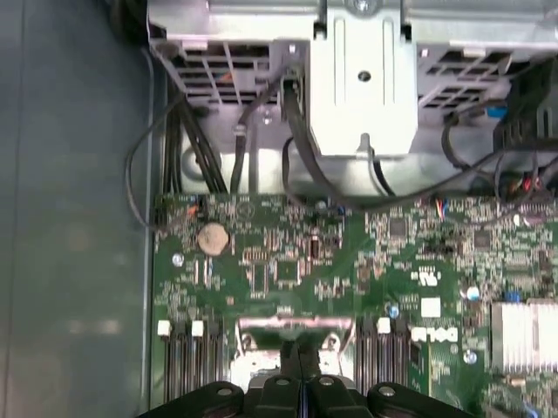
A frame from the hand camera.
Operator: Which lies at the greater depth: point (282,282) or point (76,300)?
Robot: point (282,282)
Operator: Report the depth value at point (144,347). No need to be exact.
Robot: 22 centimeters
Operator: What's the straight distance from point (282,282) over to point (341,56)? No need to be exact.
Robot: 14 centimeters
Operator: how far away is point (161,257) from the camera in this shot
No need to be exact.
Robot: 23 centimeters
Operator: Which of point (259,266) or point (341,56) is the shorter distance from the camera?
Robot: point (341,56)
